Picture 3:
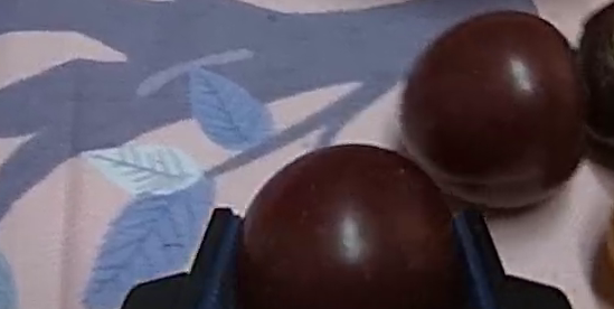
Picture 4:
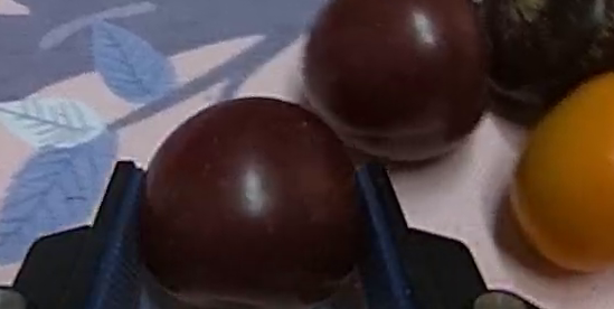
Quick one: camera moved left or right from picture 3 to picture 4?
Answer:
right
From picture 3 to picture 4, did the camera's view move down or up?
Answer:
down
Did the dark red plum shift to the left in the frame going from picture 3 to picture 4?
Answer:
yes
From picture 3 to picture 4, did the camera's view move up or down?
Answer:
down
